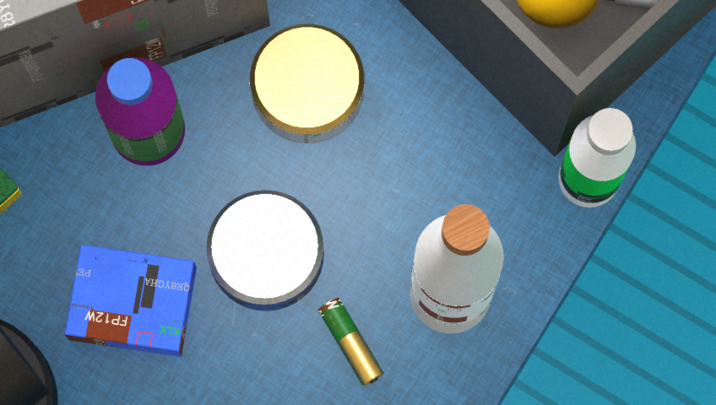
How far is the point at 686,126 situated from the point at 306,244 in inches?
37.32

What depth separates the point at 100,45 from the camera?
5.025ft

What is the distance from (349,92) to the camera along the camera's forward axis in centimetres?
159.1

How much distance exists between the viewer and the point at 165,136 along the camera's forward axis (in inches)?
61.29

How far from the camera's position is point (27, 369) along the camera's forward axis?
56.85 inches

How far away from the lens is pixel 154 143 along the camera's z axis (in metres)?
1.558

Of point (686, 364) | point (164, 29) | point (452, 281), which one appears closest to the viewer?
point (452, 281)

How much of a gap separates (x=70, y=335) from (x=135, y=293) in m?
0.056

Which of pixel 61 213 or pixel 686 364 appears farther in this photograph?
pixel 686 364

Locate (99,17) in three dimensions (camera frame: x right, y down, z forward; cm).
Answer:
(-17.7, -12.7, 147.5)

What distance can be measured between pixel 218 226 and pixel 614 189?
0.948 ft

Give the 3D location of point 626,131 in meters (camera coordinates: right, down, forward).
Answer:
(0.183, -0.049, 1.474)

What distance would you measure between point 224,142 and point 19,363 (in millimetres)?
266

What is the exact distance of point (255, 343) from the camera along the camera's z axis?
158.5 centimetres

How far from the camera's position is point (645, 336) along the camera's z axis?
236.2 centimetres

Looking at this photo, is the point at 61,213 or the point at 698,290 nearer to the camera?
the point at 61,213

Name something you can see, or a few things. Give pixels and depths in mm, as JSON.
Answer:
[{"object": "can", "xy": [307, 83], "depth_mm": 1592}, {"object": "box", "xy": [131, 300], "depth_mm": 1563}]

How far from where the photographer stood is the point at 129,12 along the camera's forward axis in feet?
4.884
